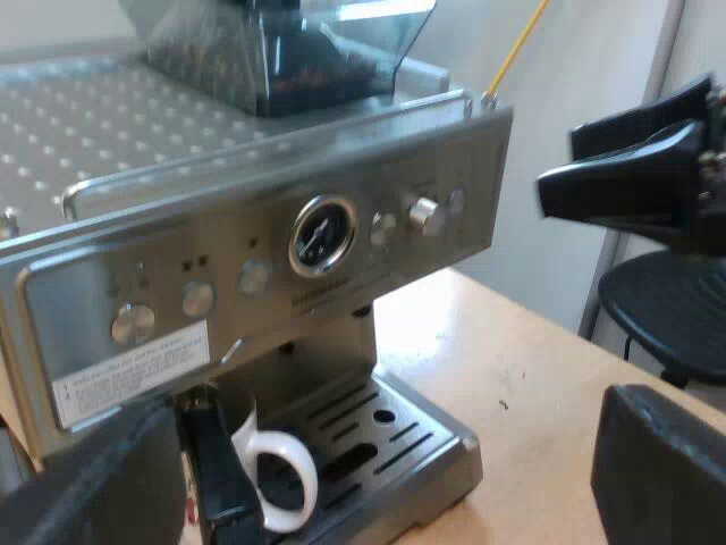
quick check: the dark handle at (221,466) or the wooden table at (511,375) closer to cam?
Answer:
dark handle
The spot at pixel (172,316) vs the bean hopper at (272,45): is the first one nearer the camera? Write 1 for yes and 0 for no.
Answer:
1
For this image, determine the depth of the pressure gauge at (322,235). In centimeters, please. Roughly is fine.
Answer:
34
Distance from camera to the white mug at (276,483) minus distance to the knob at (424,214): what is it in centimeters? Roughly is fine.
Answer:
11
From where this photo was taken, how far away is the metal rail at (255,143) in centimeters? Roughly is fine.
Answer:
33
